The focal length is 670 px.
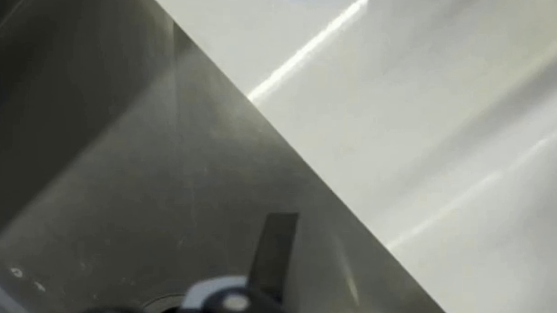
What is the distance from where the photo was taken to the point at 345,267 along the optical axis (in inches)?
19.79

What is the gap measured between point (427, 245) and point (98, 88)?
0.967 feet

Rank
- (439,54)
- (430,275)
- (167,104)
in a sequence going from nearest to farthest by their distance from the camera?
(439,54), (430,275), (167,104)

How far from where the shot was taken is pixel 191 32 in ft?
0.919

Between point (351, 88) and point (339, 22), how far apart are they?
2.7cm

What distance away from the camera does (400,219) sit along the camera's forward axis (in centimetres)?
28.9

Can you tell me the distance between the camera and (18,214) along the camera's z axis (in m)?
0.557

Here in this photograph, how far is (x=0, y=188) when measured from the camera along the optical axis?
1.808 feet

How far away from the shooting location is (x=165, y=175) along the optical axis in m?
0.511

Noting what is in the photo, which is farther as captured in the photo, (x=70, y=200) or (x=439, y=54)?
(x=70, y=200)

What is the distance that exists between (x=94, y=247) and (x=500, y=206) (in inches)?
14.64

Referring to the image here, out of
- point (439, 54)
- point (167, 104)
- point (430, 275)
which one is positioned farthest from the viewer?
point (167, 104)

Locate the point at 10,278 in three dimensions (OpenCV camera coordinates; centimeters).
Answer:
(-22.3, 10.3, 58.7)

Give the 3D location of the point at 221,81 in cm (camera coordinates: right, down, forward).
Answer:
(-3.8, -5.2, 47.1)

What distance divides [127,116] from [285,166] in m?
0.119

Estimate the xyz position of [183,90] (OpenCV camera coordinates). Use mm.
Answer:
(-66, -46, 480)

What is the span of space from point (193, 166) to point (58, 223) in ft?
0.426

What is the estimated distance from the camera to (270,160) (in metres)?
0.486

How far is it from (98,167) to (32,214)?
77mm

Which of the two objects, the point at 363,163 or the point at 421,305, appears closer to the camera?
the point at 363,163

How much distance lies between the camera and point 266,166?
489mm

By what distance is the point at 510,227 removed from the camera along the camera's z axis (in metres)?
0.277

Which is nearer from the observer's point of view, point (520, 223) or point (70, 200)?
point (520, 223)
